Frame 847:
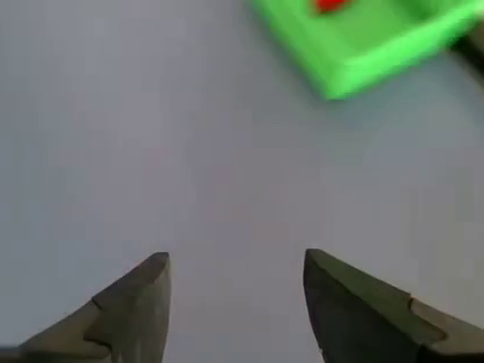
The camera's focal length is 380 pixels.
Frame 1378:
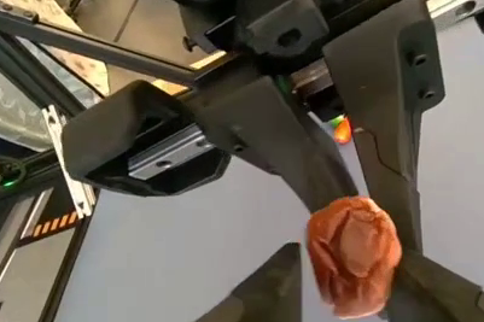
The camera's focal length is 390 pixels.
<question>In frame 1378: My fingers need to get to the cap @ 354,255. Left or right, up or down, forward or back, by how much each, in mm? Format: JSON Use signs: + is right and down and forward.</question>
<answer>{"right_mm": 2, "down_mm": -10, "forward_mm": -15}</answer>
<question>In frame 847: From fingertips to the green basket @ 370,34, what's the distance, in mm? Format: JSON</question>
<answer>{"estimate_mm": 262}</answer>
